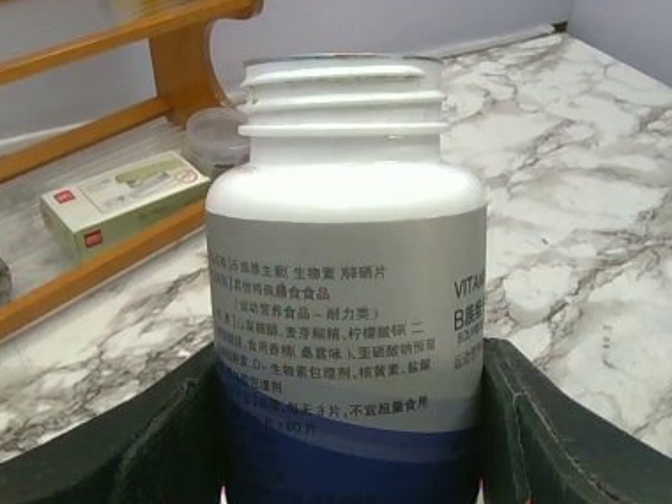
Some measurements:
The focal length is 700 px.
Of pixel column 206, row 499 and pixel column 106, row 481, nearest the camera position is pixel column 106, row 481.
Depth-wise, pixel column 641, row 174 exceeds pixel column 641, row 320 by 157 mm.
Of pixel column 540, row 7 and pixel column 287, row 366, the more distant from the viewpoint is pixel column 540, row 7.
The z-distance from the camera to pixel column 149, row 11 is 511 mm.
